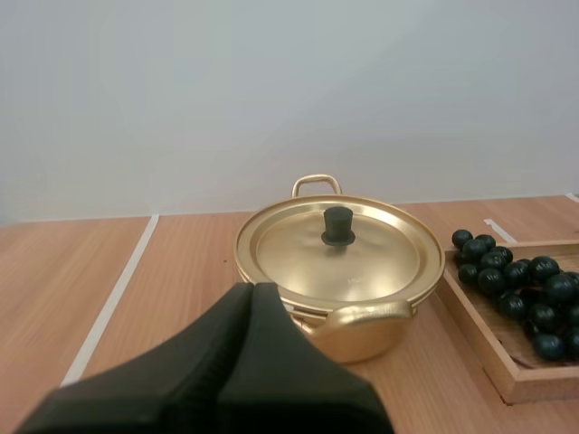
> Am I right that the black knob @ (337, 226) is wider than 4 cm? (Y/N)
N
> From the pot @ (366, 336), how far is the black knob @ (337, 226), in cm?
approx. 8.4 cm
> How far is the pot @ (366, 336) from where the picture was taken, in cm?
approx. 24.6 cm
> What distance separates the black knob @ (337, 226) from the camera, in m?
approx. 0.277 m
